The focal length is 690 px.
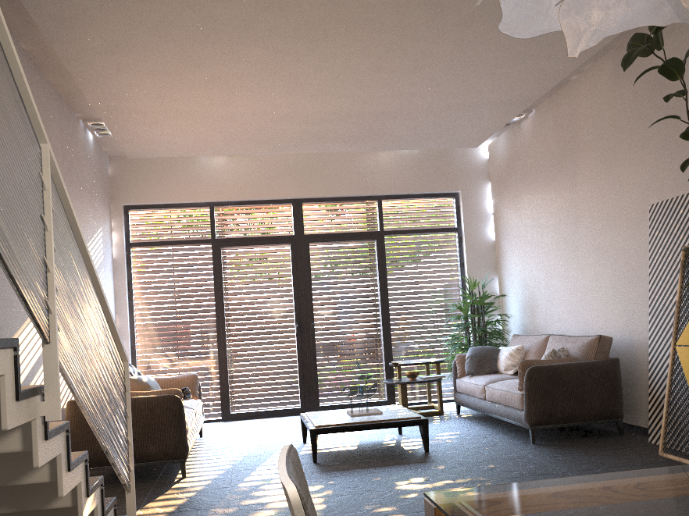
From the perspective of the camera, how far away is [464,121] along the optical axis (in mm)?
8098

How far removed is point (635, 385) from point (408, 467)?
2.40 m

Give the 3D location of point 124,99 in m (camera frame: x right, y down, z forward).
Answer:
(-2.08, -1.49, 6.61)

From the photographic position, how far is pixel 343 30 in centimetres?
541

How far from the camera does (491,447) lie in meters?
6.00

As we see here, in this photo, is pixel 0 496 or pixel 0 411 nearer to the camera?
pixel 0 411

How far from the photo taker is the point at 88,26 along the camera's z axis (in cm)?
505

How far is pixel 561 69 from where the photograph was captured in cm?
660

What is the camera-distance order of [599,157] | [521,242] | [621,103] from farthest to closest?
1. [521,242]
2. [599,157]
3. [621,103]

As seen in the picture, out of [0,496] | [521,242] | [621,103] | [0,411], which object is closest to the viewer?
[0,411]

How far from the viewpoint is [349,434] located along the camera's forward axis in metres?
7.25

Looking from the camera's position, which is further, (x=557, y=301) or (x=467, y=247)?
(x=467, y=247)

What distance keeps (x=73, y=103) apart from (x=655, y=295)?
576cm

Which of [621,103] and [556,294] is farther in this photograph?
[556,294]

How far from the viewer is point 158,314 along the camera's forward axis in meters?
9.09

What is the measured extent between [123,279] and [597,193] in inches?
228

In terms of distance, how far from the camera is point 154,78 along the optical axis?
6.13 meters

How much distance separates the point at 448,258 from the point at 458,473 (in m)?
4.94

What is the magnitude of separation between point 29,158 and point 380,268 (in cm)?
734

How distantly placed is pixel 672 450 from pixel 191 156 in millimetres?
6620

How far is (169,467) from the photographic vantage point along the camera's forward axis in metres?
6.08

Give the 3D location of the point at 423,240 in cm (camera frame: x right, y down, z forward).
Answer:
(110, -25, 970)

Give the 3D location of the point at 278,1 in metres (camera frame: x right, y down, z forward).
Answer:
(-0.46, -1.77, 4.88)
